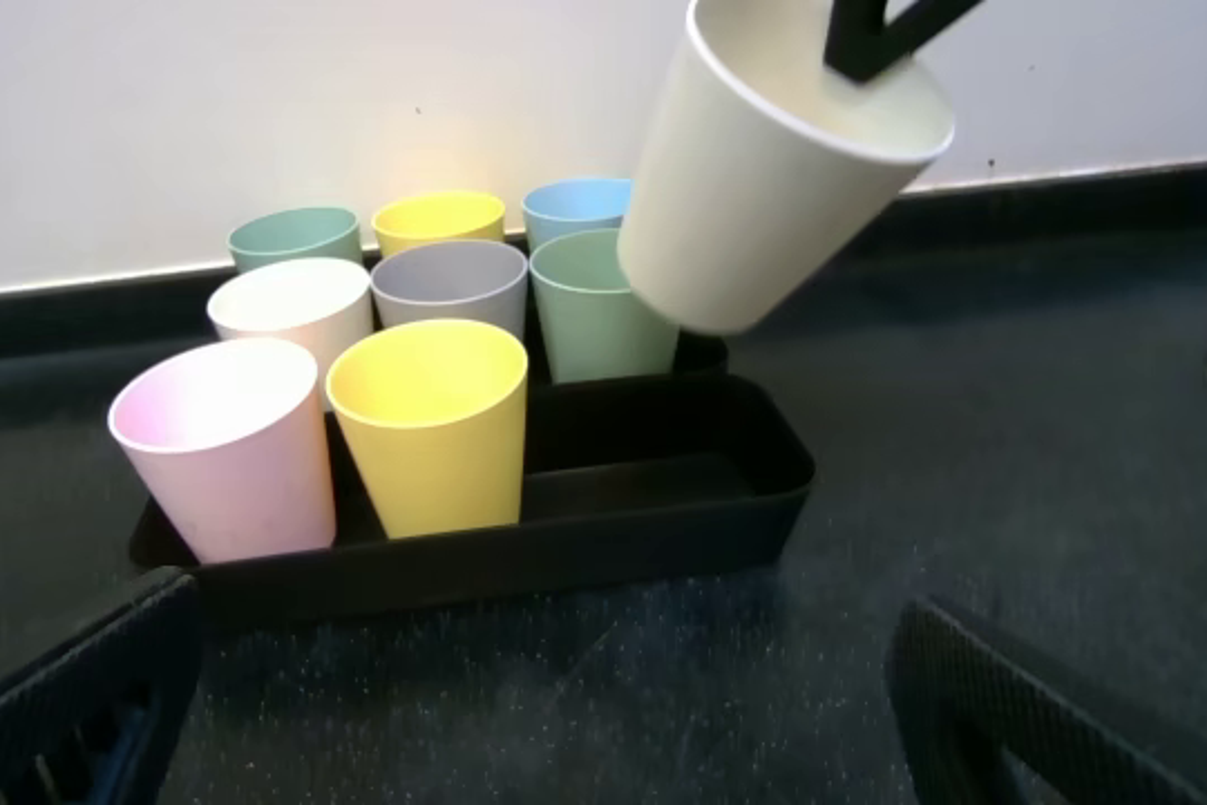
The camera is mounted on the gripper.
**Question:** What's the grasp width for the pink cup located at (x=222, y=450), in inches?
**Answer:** Roughly 2.8 in.

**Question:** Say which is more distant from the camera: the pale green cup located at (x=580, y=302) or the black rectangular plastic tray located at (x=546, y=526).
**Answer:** Farther: the pale green cup

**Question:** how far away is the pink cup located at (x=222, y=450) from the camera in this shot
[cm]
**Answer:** Roughly 25.3 cm.

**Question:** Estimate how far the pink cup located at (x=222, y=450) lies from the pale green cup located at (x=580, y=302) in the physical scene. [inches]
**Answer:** 7.1 in or so.

